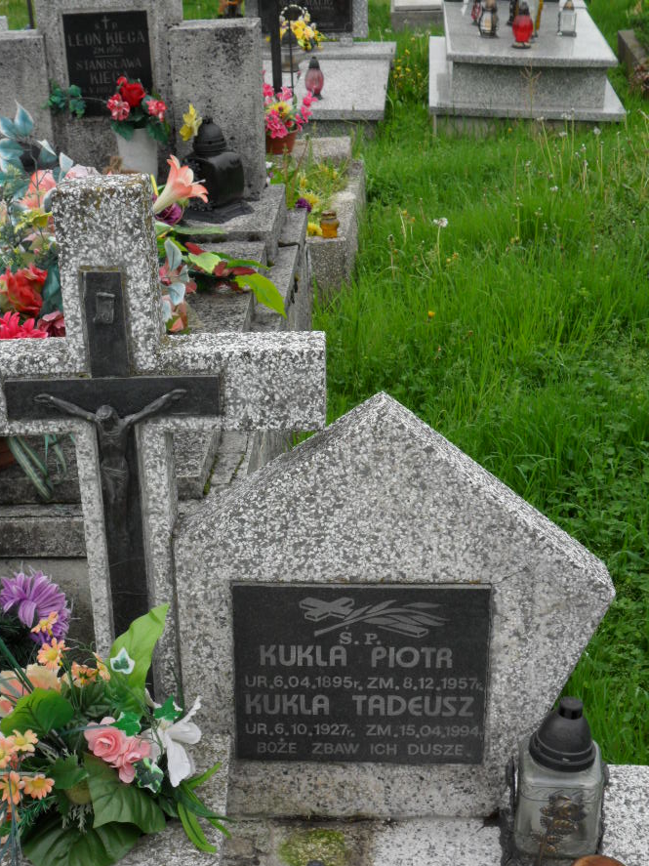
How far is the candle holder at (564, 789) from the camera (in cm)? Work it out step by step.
Endpoints: (563, 697), (560, 860)
Actual size ≈ 24.1 cm
Size in pixels = √((563 - 560)² + (860 - 697)²) = 163 px
Focal length ≈ 1500 px
Distance from the camera = focal length × actual size / size in pixels = 1500 × 24.1 / 163 = 221.8 cm
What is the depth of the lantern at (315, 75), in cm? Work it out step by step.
Endpoints: (314, 57), (314, 98)
Actual size ≈ 20.5 cm
Size in pixels = 98 - 57 = 41 px
Distance from the camera = focal length × actual size / size in pixels = 1500 × 20.5 / 41 = 750.0 cm
